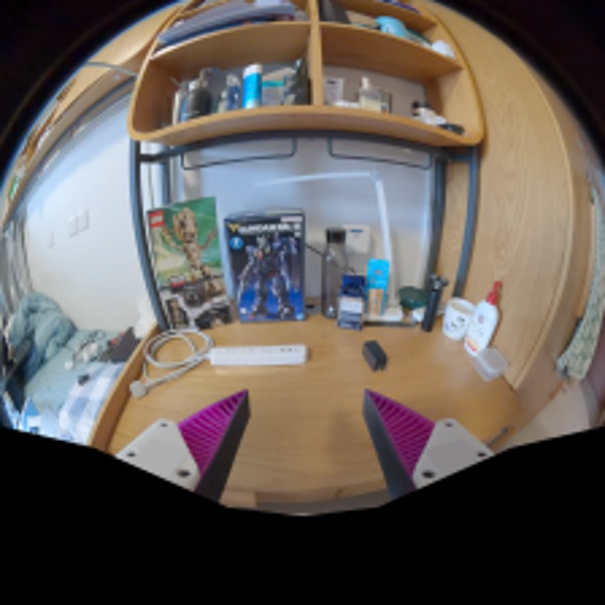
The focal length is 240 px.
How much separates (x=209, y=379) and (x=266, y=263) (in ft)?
1.02

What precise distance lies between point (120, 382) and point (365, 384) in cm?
55.2

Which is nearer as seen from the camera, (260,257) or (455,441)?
(455,441)

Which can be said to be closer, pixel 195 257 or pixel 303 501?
pixel 303 501

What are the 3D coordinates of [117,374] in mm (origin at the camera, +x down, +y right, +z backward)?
(240, -615, -567)

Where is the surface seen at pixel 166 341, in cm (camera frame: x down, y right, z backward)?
(11.5, -39.5, -59.3)

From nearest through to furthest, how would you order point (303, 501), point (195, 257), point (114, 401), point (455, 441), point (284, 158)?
point (455, 441) < point (303, 501) < point (114, 401) < point (195, 257) < point (284, 158)

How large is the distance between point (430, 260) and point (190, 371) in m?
0.81

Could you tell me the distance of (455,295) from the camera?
61.9cm

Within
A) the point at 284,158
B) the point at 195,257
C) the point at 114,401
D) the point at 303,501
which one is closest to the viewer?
the point at 303,501

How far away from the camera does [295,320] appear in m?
0.68

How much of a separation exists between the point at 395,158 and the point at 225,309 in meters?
0.71

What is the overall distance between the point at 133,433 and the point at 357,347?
1.837 ft

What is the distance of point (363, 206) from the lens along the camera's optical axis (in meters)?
0.69

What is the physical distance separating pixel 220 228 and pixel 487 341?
837mm

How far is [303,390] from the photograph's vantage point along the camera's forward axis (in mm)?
455

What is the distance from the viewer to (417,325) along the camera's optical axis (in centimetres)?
63.9

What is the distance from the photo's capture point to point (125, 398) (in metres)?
0.39

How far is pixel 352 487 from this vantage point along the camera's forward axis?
0.889 ft

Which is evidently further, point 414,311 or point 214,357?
point 414,311

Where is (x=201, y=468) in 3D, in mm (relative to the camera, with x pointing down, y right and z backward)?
(65, -40, -68)

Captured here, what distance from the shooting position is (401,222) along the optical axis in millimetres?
712

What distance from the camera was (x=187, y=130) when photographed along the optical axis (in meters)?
0.36
